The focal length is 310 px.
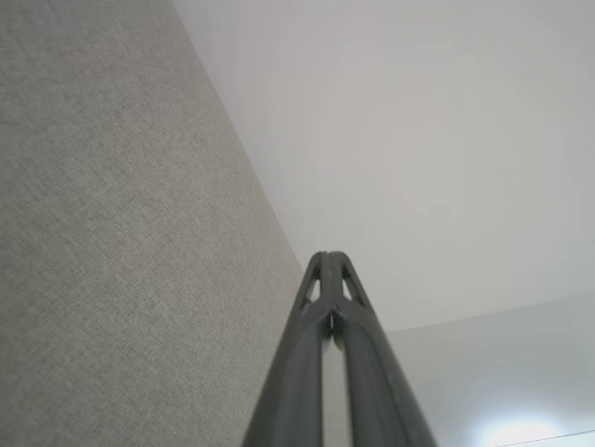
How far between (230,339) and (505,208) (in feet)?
1.914

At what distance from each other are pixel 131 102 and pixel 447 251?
0.662 metres

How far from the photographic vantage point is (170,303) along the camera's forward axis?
225 mm

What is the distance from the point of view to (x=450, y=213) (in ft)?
2.059

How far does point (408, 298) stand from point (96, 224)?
746mm

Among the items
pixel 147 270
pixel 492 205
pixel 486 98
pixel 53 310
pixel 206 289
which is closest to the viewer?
pixel 53 310

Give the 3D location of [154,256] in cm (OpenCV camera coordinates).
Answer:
(-9.7, 2.2, 22.3)

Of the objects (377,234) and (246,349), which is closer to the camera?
(246,349)

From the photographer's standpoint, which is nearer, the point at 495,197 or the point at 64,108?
the point at 64,108

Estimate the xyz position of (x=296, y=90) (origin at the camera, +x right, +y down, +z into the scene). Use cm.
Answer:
(0.0, -24.1, 55.2)

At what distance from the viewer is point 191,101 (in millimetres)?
328

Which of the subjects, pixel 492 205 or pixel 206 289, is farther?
pixel 492 205

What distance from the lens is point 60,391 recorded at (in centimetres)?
15.5

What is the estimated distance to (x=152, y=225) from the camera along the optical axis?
229mm

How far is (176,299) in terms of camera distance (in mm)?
230

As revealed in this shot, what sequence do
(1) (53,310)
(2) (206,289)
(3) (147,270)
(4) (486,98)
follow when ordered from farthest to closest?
(4) (486,98) > (2) (206,289) > (3) (147,270) > (1) (53,310)

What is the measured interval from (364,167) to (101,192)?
19.38 inches

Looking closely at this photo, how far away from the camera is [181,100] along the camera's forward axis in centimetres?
30.8

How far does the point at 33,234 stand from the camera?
0.160m

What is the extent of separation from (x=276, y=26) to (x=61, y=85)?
16.05 inches

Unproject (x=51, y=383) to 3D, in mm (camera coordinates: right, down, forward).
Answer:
(-113, 74, 152)

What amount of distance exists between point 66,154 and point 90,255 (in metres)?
0.059

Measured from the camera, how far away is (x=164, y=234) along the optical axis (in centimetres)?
23.7
